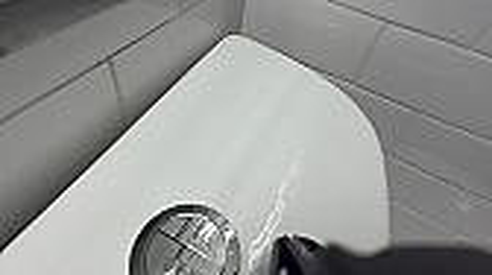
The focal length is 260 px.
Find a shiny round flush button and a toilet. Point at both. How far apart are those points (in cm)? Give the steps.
Shiny round flush button: pixel (185, 244), depth ≈ 15.6 cm
Toilet: pixel (244, 165), depth ≈ 19.9 cm
Offset in the image plane ≈ 5.6 cm
Depth offset = 19.9 - 15.6 = 4.3 cm
Distance = sqrt(offset in the image plane^2 + depth offset^2) = sqrt(5.6^2 + 4.3^2) = 7.1 cm
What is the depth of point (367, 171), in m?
0.209
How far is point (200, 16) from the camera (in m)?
0.260
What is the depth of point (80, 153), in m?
0.197
